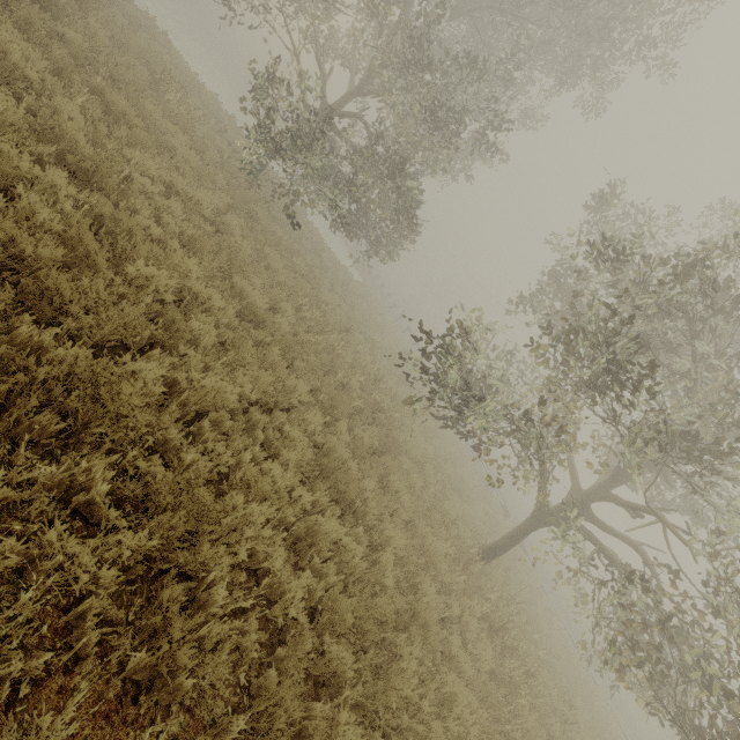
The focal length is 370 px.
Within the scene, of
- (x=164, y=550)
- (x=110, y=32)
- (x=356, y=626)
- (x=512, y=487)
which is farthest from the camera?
(x=512, y=487)

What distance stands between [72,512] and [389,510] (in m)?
5.26

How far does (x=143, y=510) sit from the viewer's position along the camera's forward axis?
11.2 ft

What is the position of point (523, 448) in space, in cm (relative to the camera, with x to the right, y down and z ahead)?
(335, 171, 810)

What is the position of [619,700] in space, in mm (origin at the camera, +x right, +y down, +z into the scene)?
(12206, 16171, 18125)

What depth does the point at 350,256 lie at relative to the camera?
17344 mm

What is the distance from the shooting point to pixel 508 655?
8.18 metres

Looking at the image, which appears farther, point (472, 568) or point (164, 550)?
point (472, 568)

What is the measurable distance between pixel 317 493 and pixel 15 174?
5143 millimetres

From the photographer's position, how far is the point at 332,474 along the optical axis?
6.00 m

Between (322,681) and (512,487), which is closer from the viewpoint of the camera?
(322,681)

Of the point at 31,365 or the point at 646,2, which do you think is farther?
the point at 646,2

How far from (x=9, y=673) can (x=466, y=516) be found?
492 inches

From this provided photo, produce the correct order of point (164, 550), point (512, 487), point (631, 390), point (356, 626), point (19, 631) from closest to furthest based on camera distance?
point (19, 631), point (164, 550), point (356, 626), point (631, 390), point (512, 487)

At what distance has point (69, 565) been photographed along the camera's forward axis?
250 cm

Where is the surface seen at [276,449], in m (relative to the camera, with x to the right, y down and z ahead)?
(-1.41, 1.20, 5.59)

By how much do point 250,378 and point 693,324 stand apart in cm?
857

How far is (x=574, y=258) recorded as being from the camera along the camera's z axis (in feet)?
24.0

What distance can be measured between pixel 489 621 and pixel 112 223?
10.4 meters

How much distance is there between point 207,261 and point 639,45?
44.6 feet

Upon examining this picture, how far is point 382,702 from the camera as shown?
12.8 ft

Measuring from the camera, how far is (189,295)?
606cm

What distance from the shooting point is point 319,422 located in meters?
6.58
